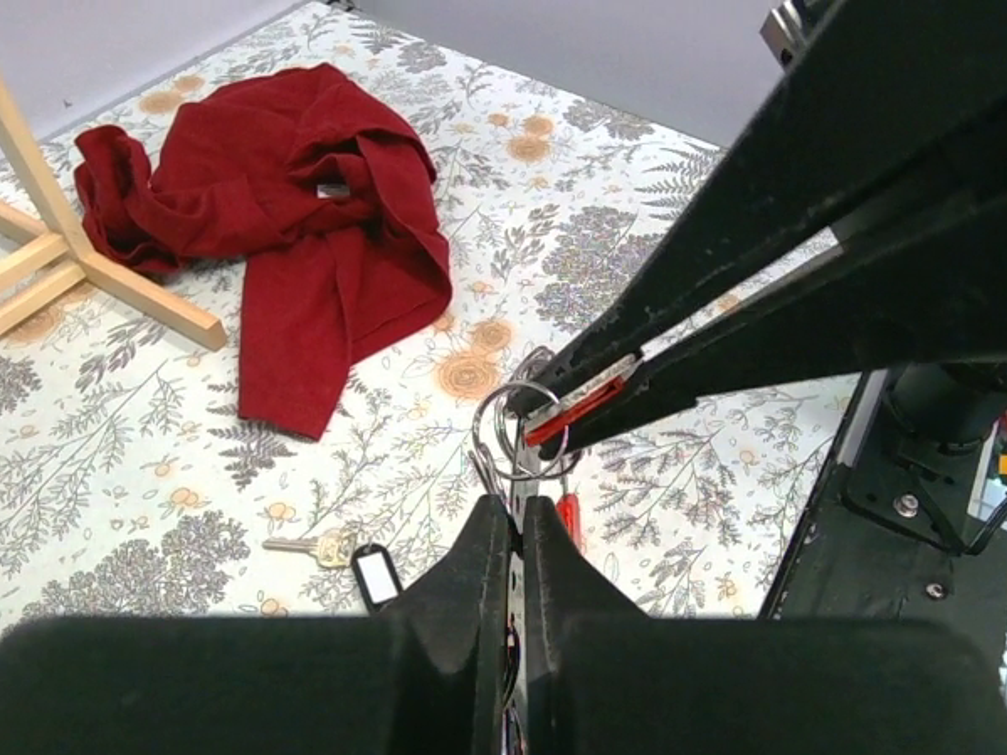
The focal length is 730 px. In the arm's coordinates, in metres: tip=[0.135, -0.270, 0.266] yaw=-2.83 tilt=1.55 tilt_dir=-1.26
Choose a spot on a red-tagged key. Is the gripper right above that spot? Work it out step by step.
Red-tagged key: at (580, 401)
Going straight down, the gripper lands at: (520, 502)
Gap right in the picture ≈ 0.010 m
Gap up in the picture ≈ 0.005 m
Picture right, in the arm's axes = (cos(yaw), sin(yaw)) = (cos(-2.83), sin(-2.83)) = (-0.952, -0.307)
Picture up, in the arm's axes = (-sin(yaw), cos(yaw)) = (0.307, -0.952)
Move = gap right × picture right + gap up × picture up = 0.010 × (-0.952, -0.307) + 0.005 × (0.307, -0.952) = (-0.008, -0.008) m
Goal = tip + move = (0.135, -0.270) + (-0.008, -0.008) = (0.127, -0.278) m
Distance to move = √((-0.008)² + (-0.008)²) = 0.011 m
Lined up (within 0.02 m)? 0.011 < 0.02, so yes
